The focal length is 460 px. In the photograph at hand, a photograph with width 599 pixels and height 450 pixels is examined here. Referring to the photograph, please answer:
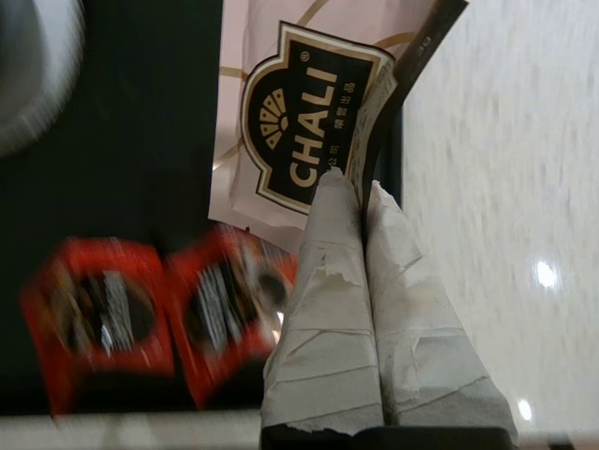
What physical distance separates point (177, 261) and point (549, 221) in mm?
153

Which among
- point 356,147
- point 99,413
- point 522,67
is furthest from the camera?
point 99,413

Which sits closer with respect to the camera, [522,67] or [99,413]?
[522,67]

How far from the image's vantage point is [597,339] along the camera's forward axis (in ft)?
0.655

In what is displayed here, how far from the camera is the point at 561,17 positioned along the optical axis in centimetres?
15.3

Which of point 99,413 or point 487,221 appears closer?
point 487,221

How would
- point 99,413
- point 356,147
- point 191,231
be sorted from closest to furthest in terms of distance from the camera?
point 356,147
point 191,231
point 99,413

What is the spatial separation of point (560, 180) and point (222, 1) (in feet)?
0.463

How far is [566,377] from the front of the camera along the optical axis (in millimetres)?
209

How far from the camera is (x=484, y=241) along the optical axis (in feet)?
0.612

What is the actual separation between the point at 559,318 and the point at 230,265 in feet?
0.477

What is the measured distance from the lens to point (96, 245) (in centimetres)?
19.9

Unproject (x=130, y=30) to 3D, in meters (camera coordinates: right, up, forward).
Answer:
(-0.059, 0.068, 0.166)

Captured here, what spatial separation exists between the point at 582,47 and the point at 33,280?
0.241m

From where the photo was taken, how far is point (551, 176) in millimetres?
174

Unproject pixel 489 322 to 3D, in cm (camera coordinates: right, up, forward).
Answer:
(8.5, -4.4, 20.1)

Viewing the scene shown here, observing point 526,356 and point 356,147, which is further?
point 526,356

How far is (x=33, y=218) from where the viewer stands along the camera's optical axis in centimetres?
19.9

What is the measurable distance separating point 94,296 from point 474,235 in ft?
0.528

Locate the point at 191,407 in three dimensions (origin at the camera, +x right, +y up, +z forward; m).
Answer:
(-0.054, -0.092, 0.232)

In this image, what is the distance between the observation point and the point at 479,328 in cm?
20.2

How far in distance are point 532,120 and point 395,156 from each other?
2.03 inches

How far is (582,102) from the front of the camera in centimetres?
16.2
